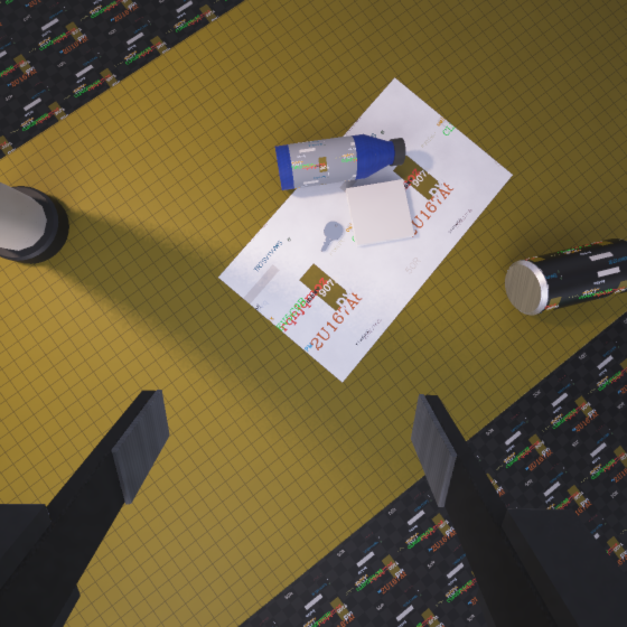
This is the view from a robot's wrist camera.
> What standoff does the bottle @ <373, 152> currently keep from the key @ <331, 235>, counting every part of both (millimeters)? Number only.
44
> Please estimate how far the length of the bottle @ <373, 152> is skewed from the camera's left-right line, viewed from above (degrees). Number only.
9
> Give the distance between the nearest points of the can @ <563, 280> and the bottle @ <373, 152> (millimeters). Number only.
179
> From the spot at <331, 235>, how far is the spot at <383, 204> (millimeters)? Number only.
76
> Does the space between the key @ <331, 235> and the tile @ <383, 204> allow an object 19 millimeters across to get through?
nope
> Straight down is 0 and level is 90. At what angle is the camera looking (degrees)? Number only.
4
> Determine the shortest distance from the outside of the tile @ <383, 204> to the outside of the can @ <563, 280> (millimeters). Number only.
120
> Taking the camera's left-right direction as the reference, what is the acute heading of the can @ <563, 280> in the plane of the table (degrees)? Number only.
14
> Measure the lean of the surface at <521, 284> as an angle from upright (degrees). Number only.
0
